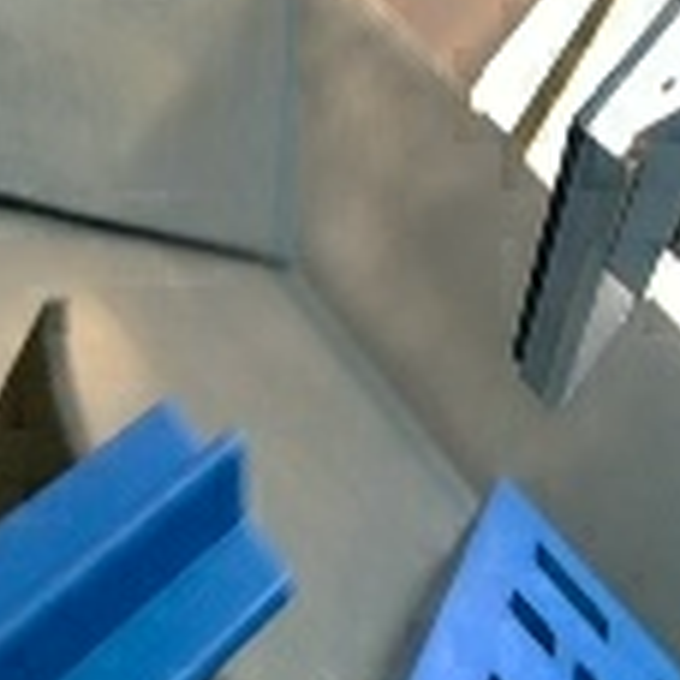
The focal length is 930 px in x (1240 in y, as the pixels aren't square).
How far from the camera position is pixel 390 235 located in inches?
25.67

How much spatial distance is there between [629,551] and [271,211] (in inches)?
11.17

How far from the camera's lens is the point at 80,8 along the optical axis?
0.472 m

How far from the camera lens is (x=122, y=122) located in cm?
49.8

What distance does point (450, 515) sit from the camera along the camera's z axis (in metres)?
0.562

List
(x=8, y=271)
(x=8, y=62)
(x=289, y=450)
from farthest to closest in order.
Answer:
(x=289, y=450) > (x=8, y=62) > (x=8, y=271)

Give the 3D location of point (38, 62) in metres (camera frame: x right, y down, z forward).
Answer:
(-0.146, -0.101, 0.440)

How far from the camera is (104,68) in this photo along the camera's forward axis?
1.592ft

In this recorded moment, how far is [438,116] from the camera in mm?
653

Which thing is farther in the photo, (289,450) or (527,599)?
(289,450)

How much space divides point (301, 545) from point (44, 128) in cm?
19.4

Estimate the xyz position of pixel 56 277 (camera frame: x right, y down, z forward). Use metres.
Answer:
(-0.128, -0.021, 0.413)

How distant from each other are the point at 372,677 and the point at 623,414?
0.275m

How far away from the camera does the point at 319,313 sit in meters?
0.643

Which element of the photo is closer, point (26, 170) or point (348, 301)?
point (26, 170)

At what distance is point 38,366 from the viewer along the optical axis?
0.733 feet

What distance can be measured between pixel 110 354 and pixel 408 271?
286mm

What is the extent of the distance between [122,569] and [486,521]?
276 millimetres

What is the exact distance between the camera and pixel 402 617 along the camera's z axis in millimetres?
435

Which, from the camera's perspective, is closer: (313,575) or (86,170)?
(313,575)

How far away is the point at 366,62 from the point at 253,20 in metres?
0.089

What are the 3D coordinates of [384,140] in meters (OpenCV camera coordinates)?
(0.031, -0.107, 0.662)

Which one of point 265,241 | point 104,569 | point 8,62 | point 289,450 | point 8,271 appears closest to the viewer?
point 104,569
